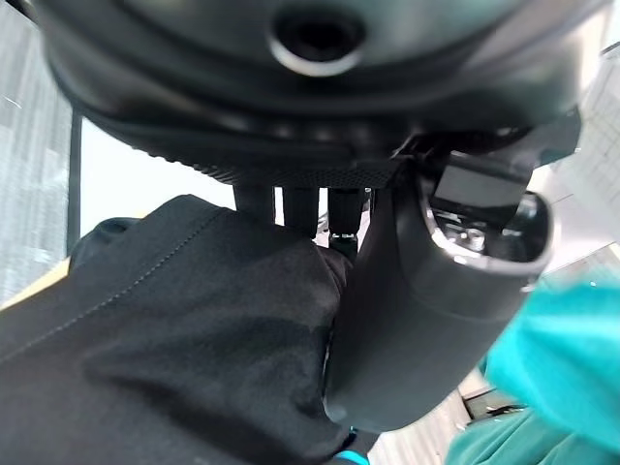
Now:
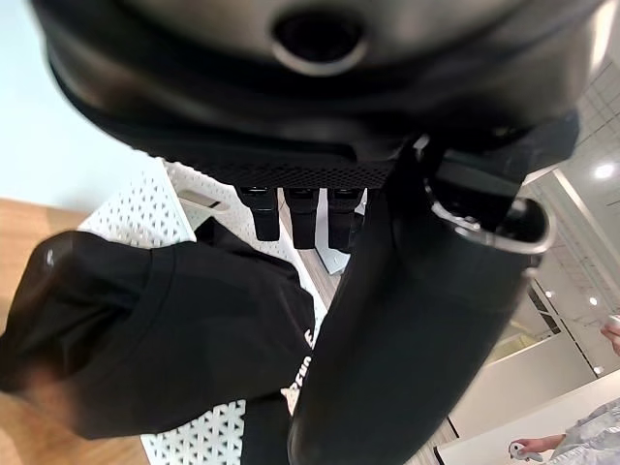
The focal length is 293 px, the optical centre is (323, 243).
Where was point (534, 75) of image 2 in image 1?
on the gripper
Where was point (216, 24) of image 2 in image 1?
on the gripper
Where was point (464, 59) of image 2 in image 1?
on the gripper
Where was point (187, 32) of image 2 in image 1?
on the gripper
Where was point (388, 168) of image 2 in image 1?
on the gripper
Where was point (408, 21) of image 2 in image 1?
on the gripper
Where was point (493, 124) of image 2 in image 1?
on the gripper
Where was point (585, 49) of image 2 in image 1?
on the gripper
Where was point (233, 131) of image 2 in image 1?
on the gripper
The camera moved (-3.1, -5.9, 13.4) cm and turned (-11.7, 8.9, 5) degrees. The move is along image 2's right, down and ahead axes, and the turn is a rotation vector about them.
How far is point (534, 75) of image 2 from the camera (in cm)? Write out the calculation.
Same point in image 1: it moves with the camera, so can't triangulate
Depth by eye ≈ 4.4 cm
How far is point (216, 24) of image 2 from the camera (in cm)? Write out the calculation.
Same point in image 1: it moves with the camera, so can't triangulate
Depth by eye ≈ 3.8 cm
